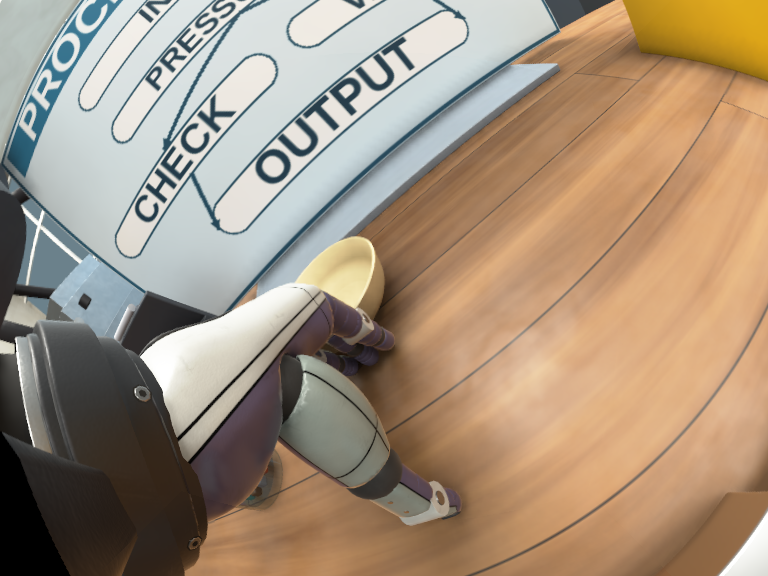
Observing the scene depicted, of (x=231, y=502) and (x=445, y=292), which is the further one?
(x=445, y=292)

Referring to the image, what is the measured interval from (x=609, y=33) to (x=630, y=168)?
39.9cm

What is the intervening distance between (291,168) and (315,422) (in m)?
0.374

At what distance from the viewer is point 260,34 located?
25.7 centimetres

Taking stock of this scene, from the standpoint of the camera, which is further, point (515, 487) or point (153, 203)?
point (153, 203)

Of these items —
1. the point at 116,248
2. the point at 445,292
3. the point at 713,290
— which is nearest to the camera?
the point at 713,290

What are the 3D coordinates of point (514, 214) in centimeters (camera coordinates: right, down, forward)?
(9.9, -5.6, 20.8)

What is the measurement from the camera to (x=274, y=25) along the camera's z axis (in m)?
0.255

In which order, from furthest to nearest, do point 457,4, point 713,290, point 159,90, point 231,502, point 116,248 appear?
point 116,248 → point 457,4 → point 159,90 → point 713,290 → point 231,502

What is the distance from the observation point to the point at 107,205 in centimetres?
29.9

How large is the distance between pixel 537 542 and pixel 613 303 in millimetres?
123

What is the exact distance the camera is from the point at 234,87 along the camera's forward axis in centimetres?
28.8

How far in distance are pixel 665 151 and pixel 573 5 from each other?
5.694 ft

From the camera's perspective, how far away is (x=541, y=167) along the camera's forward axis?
0.215 meters

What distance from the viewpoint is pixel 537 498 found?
99 mm

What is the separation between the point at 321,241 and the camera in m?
0.376

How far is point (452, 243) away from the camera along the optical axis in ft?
0.770

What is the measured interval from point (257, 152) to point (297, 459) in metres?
0.360

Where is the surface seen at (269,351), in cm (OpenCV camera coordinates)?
(-3.0, 1.7, 7.4)

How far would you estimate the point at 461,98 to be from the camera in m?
0.376

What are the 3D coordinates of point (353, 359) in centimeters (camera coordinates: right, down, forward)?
(-2.2, 5.2, 21.2)

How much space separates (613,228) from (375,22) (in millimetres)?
375
